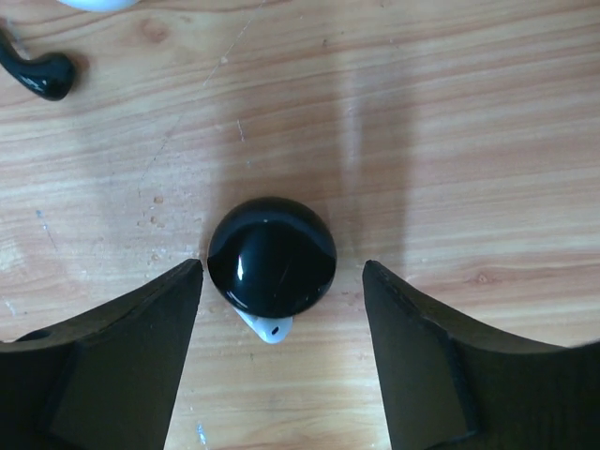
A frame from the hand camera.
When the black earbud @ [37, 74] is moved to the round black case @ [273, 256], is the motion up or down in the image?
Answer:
Down.
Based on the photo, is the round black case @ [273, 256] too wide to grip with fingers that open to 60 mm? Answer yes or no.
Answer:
No.
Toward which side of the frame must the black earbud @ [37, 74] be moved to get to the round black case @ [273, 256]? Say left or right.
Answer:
Right.
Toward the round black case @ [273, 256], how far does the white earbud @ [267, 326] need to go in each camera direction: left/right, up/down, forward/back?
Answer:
Right 4 mm, up 32 mm, back 24 mm.
